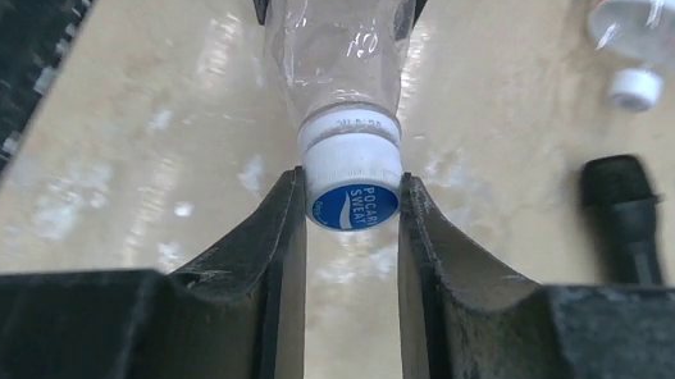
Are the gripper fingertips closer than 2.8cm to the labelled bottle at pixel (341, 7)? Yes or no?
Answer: no
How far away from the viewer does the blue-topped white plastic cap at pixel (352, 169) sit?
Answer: It's roughly 13.3cm from the lens.
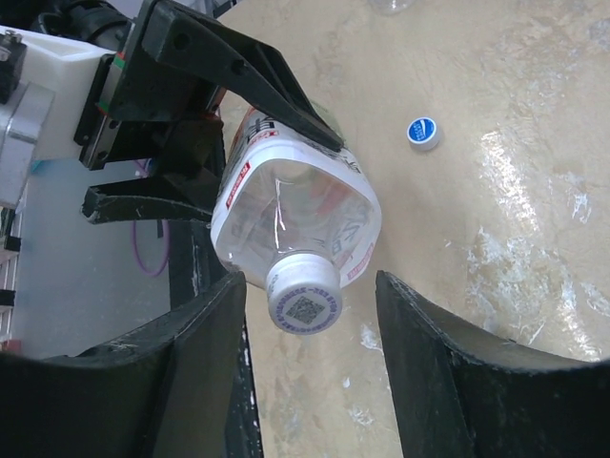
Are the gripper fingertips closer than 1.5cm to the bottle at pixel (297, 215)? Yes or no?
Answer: no
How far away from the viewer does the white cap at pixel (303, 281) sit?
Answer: It's roughly 14.1cm from the lens.
